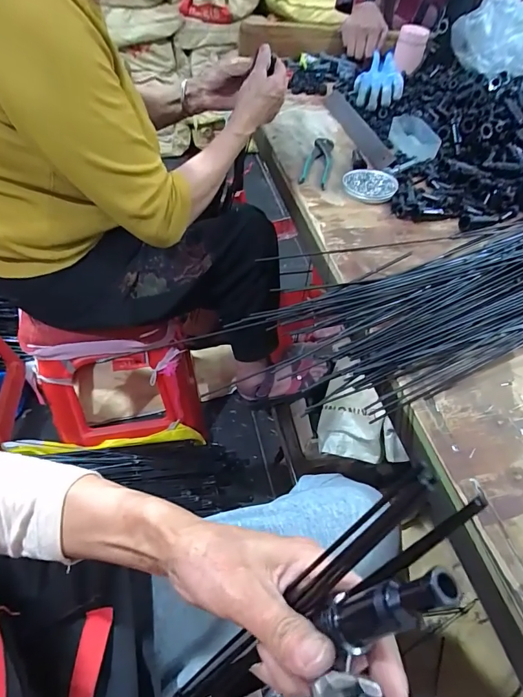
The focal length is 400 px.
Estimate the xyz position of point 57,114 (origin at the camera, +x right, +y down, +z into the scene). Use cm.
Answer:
(-24.3, -27.4, 51.4)

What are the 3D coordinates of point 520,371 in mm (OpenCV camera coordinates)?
(293, 29, 454)

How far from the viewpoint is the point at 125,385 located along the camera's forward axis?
1.27 meters

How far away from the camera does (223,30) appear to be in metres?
1.83

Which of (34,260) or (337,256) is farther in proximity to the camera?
(34,260)

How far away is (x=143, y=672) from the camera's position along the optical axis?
313 millimetres

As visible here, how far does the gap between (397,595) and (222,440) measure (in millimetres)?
1054

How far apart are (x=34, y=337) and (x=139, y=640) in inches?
25.15

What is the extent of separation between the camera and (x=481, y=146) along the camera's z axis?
73.5 centimetres

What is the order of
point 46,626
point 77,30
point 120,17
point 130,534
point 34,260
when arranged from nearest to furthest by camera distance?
1. point 130,534
2. point 46,626
3. point 77,30
4. point 34,260
5. point 120,17

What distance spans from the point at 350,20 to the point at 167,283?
761 mm

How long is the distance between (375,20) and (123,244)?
0.78 meters

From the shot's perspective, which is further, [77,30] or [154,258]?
[154,258]

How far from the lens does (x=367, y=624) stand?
0.522ft

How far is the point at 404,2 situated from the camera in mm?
1088

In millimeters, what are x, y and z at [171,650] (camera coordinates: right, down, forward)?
(-81, 274, 340)

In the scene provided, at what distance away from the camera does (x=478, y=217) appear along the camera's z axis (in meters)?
0.64

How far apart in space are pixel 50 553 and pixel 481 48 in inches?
44.04

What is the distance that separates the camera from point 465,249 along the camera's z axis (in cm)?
59.3

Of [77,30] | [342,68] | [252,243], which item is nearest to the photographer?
[77,30]

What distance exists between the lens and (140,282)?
2.348 feet

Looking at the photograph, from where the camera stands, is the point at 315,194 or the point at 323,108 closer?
the point at 315,194

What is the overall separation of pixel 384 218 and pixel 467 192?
0.495 feet
